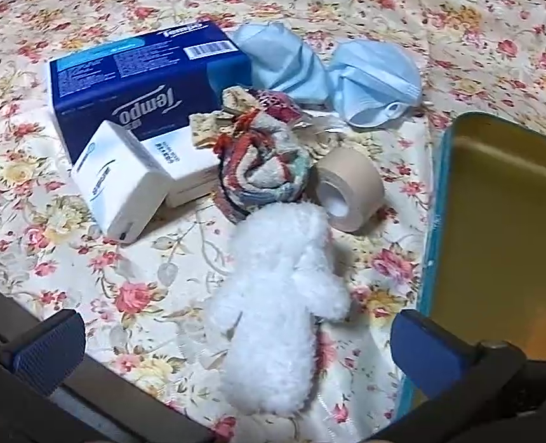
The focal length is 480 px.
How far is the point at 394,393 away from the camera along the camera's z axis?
234mm

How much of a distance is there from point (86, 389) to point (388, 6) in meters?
0.576

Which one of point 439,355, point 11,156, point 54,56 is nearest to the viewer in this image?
point 439,355

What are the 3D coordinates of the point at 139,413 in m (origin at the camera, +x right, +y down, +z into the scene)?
(-0.057, 0.085, 0.191)

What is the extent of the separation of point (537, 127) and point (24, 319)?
1.524 ft

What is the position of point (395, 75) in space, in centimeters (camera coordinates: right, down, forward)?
(10.0, -11.7, 36.2)

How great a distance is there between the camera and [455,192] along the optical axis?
0.323 metres

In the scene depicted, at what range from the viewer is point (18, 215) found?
0.314 m

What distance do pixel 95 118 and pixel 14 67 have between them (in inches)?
8.01

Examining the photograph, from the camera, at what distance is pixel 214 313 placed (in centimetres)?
24.6

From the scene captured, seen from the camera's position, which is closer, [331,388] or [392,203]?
[331,388]

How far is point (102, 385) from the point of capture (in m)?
0.204

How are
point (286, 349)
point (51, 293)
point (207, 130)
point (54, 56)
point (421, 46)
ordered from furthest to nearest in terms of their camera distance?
point (421, 46)
point (54, 56)
point (207, 130)
point (51, 293)
point (286, 349)

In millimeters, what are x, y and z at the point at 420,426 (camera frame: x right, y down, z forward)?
(24, 32, 68)

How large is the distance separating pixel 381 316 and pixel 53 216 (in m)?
0.230

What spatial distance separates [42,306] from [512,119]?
43.0 cm

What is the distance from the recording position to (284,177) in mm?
259

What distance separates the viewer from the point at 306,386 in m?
0.221

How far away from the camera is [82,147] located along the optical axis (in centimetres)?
34.2

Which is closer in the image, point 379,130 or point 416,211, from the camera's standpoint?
point 416,211

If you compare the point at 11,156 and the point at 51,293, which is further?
the point at 11,156

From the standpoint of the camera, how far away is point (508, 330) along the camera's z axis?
10.11 inches

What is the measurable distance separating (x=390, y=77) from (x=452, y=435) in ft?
1.107
